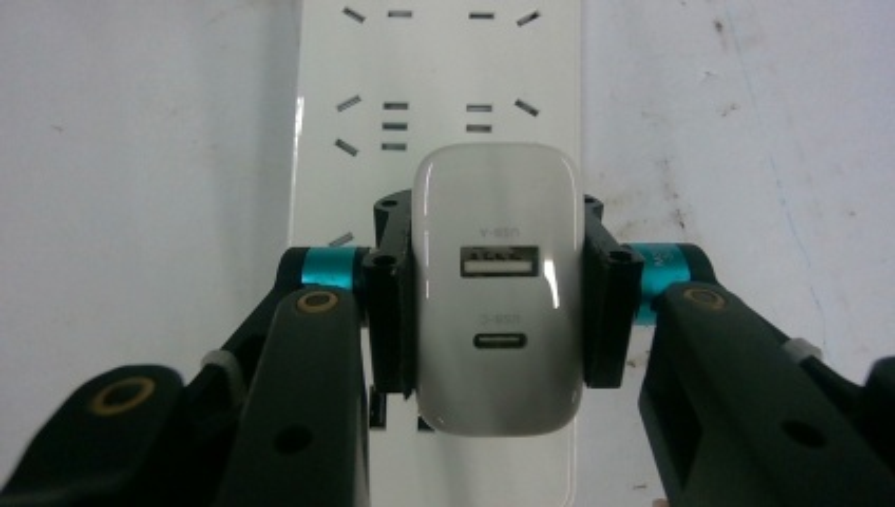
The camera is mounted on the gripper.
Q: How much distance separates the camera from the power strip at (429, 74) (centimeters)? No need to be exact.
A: About 14 centimeters.
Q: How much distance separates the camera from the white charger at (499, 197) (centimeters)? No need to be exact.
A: About 9 centimeters.
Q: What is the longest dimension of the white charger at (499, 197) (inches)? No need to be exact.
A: About 2 inches.
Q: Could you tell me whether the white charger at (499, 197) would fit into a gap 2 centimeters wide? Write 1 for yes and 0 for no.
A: 0
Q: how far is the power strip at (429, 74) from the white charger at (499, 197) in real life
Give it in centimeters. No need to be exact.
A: About 6 centimeters.
